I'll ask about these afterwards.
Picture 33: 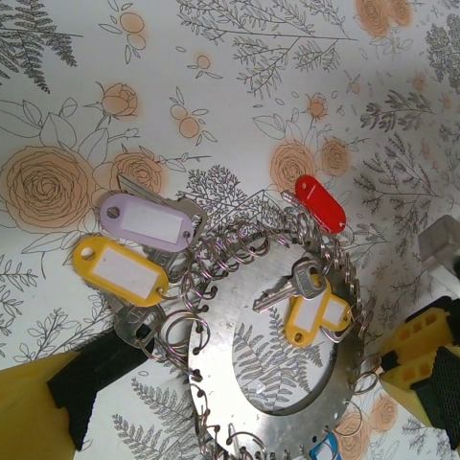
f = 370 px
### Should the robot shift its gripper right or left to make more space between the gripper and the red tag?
left

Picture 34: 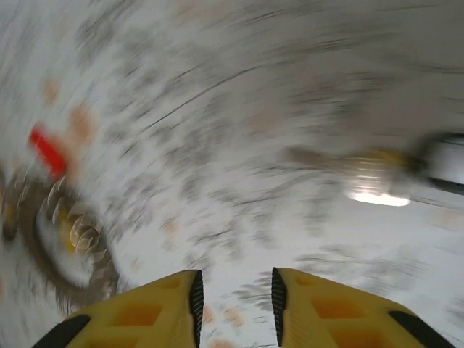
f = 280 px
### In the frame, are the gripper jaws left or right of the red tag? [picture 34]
right

